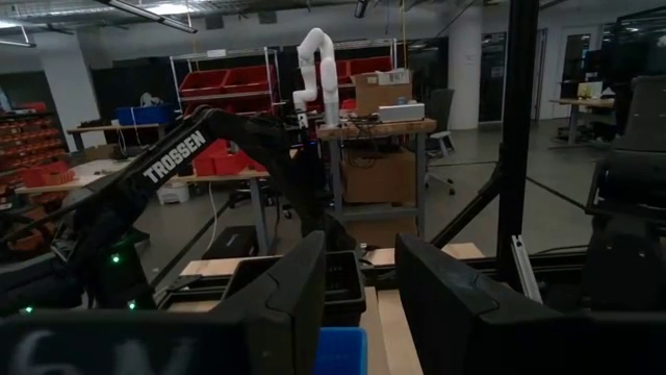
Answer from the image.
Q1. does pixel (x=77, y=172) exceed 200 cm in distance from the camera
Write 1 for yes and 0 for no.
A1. 1

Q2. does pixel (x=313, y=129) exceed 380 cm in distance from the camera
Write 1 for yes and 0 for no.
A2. 0

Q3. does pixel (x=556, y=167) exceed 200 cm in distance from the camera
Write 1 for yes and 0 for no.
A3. 1

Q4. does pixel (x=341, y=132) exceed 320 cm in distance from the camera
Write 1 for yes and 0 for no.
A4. 0

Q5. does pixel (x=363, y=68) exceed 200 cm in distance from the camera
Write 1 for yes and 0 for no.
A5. 1

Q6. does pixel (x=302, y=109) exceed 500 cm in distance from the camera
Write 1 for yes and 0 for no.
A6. 0

